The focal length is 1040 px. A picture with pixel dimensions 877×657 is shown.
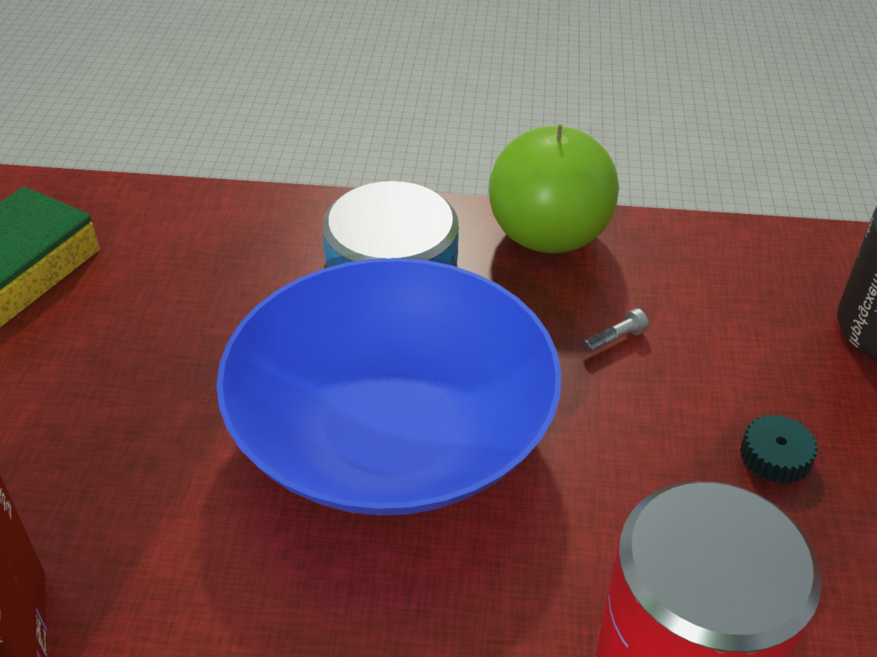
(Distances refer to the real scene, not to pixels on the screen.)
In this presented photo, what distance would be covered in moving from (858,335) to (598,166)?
0.182m

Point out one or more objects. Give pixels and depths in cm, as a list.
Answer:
- bolt (630,324): 61.7 cm
- bowl (389,385): 58.9 cm

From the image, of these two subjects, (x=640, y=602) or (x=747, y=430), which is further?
(x=747, y=430)

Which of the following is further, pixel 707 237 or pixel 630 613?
pixel 707 237

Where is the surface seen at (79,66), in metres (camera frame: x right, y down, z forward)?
(-0.874, -0.638, 2.539)

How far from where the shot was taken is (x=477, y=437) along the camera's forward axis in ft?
1.839

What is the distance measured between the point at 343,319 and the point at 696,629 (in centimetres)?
30.0

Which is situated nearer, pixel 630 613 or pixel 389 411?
pixel 630 613

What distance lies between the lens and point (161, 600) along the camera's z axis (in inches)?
19.43

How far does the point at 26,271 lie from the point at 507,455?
315 millimetres

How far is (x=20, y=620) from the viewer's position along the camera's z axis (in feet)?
1.428

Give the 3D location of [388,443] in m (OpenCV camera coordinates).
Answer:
(-0.027, 0.062, 0.559)

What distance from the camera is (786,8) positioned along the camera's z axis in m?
2.789

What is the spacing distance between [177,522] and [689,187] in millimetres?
1848

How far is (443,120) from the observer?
2384 mm

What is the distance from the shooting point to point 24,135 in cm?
232.5

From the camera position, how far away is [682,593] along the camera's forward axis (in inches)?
14.70

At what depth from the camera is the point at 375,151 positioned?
90.23 inches
